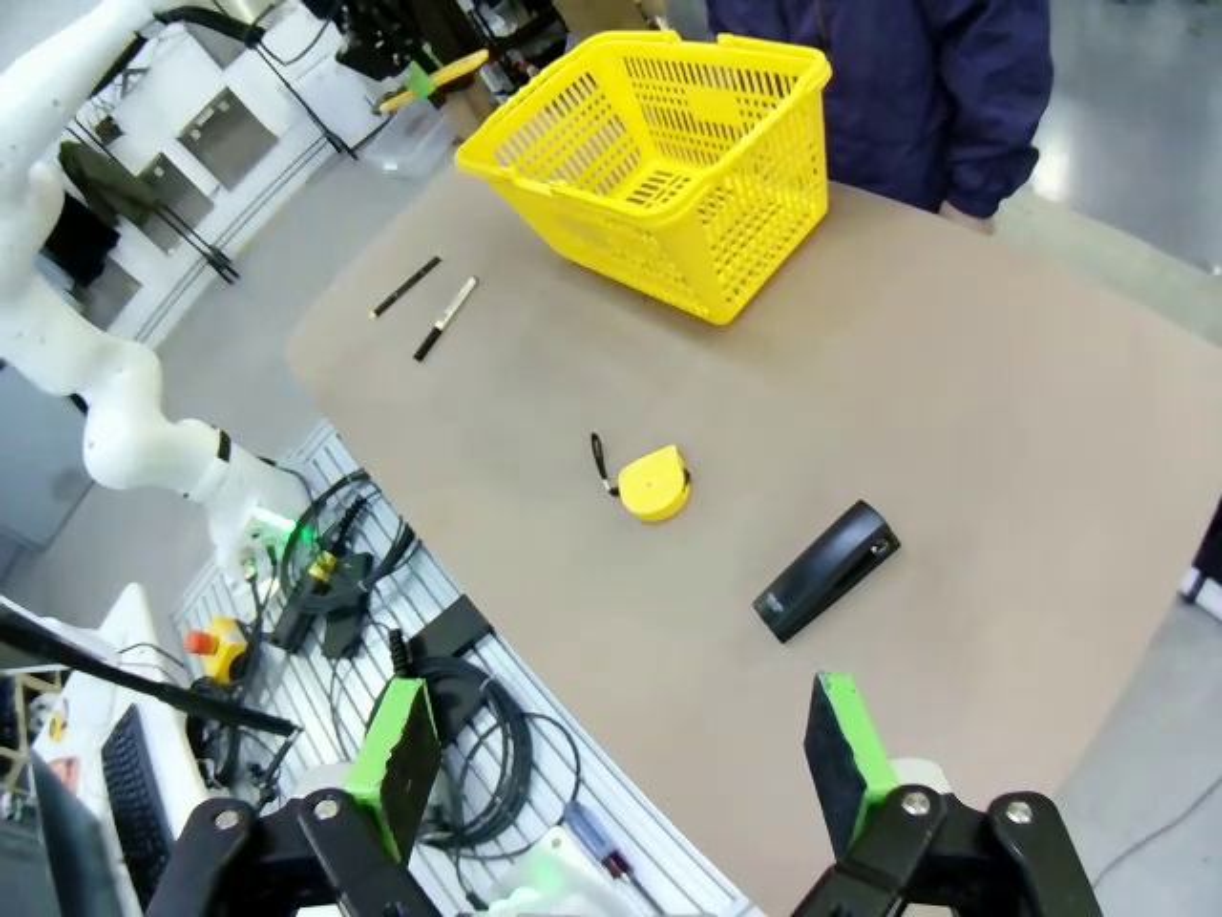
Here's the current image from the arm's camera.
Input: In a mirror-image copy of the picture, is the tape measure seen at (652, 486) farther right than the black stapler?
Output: yes
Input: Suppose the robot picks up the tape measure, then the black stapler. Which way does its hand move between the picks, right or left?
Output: right
